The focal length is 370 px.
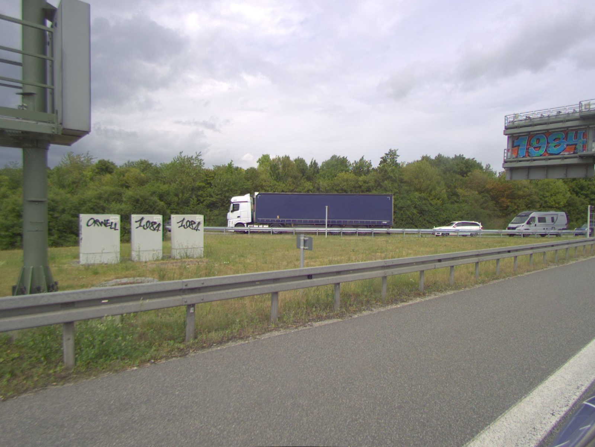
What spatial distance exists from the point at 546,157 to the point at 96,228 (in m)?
36.6

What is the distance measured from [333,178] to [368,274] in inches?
1743

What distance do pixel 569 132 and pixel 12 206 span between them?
42.4m

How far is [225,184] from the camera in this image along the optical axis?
45269mm

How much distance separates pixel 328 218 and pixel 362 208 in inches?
136

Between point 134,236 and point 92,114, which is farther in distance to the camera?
point 134,236

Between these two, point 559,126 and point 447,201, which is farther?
point 447,201

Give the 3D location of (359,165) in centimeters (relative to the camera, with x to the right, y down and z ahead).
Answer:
(1075, -971, 6392)

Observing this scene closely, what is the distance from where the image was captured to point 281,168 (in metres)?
49.9

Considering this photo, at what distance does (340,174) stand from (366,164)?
57.6 ft

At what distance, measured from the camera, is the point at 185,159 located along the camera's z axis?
53644 millimetres

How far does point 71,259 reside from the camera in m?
14.9

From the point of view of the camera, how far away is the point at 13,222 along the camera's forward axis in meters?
19.8

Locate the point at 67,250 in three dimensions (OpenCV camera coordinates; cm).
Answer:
(-1169, 130, 1880)

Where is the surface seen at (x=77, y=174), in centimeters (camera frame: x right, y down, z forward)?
(-3760, -804, 6315)

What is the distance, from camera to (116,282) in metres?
7.93

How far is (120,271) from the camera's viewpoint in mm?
10794

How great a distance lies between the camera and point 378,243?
73.7 feet

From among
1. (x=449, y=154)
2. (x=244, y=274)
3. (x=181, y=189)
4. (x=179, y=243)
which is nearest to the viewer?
(x=244, y=274)

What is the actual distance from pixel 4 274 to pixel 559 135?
132 feet

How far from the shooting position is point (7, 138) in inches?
190

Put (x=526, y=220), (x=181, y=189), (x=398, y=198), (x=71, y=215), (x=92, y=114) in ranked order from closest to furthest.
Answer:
(x=92, y=114)
(x=71, y=215)
(x=526, y=220)
(x=398, y=198)
(x=181, y=189)

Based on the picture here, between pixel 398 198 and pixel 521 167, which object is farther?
pixel 398 198
